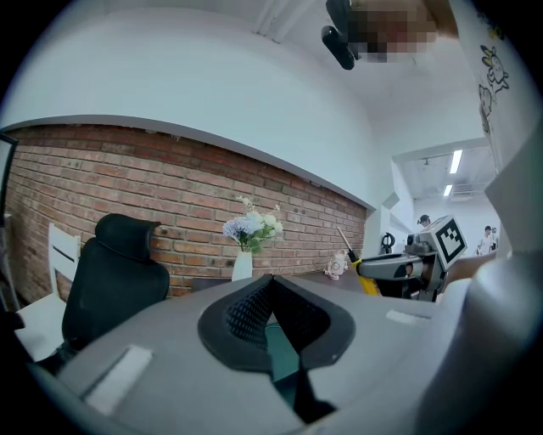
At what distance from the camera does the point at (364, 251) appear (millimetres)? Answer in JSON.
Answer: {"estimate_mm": 1331}
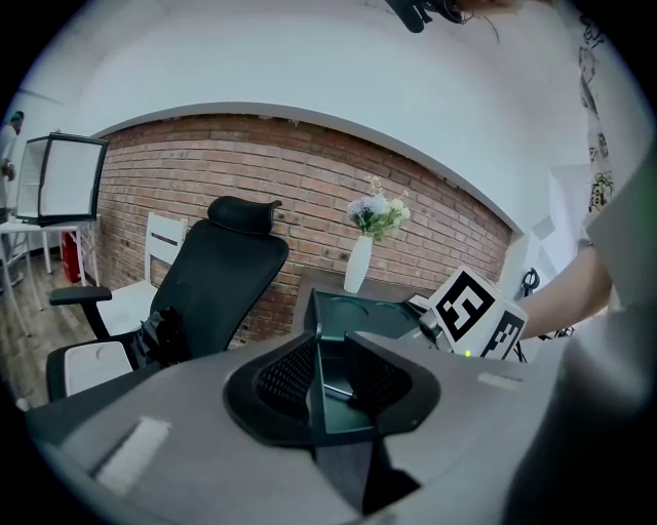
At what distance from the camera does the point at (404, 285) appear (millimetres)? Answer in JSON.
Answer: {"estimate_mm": 838}
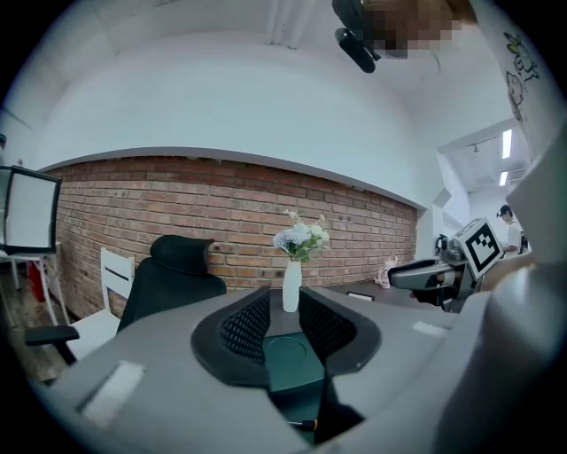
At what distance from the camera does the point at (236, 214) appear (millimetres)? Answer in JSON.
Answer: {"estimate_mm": 661}
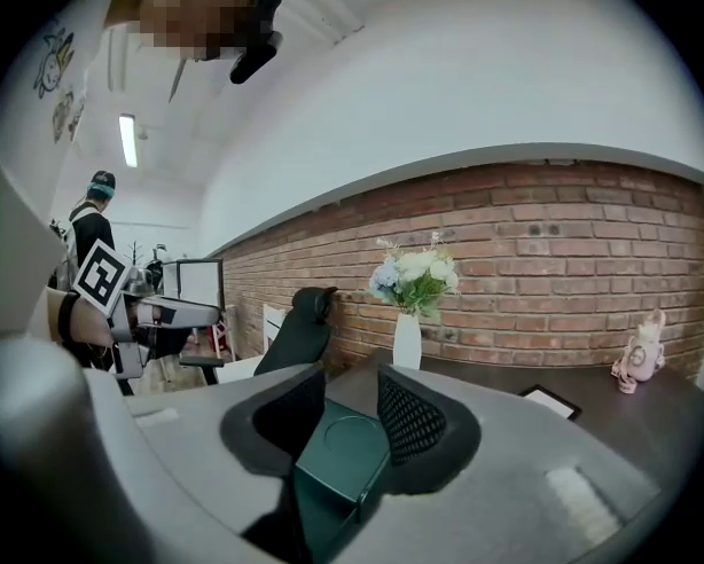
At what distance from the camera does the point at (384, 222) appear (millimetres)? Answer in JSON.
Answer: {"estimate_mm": 677}
